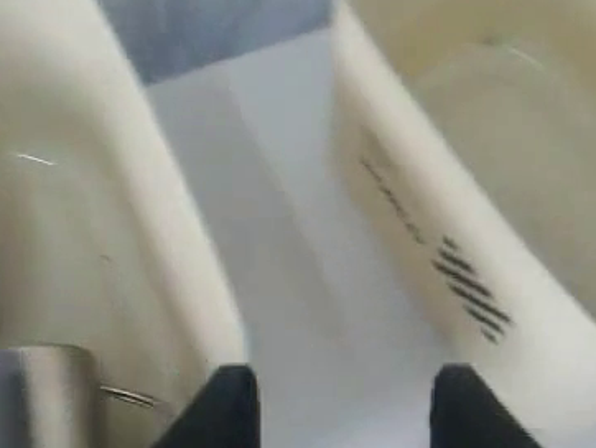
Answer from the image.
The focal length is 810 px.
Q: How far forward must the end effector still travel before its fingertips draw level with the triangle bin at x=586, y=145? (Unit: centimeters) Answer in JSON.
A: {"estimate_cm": 36.0}
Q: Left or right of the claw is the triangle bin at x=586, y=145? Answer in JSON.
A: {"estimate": "right"}
